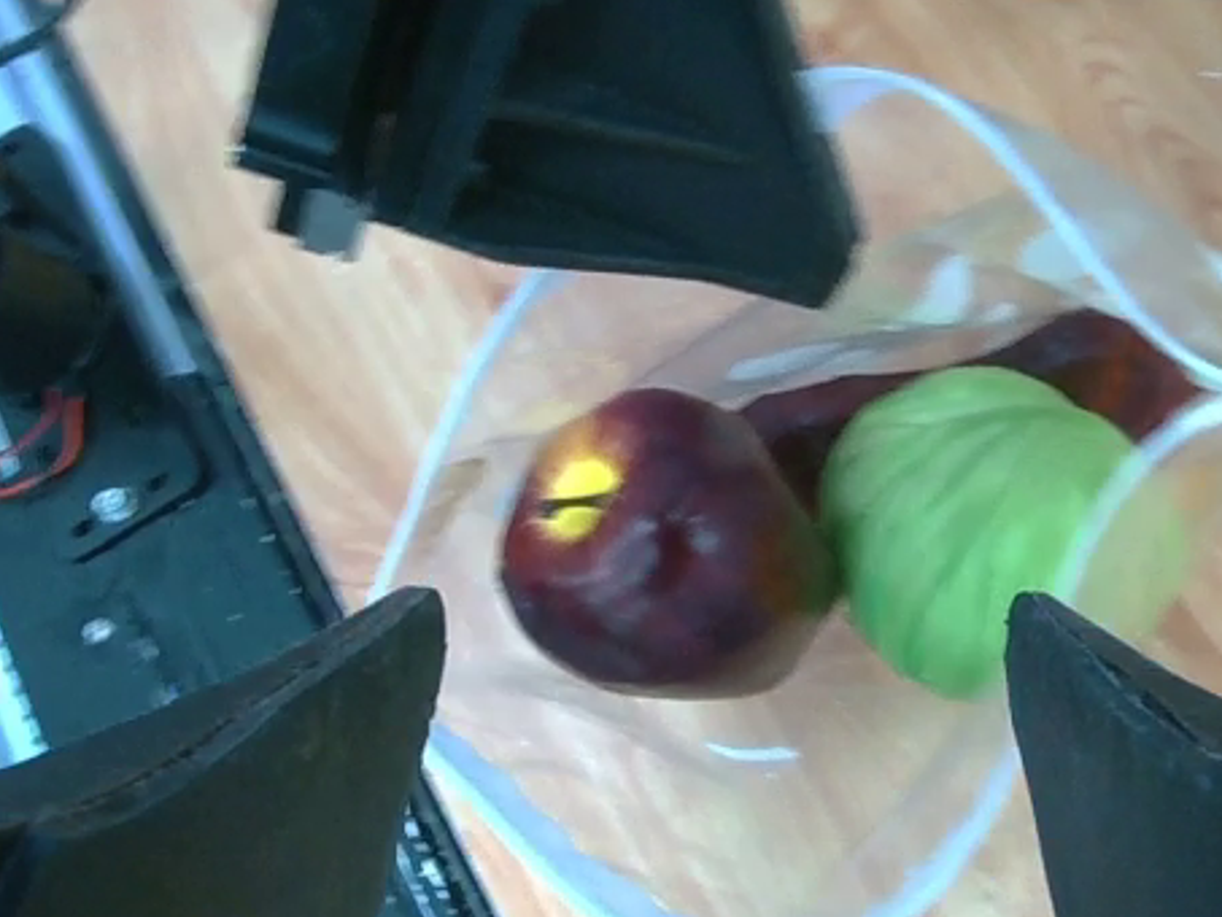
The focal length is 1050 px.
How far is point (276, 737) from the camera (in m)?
0.099
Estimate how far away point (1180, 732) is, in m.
0.094
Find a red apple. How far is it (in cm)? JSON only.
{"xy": [662, 567], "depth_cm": 23.4}
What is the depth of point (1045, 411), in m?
0.280
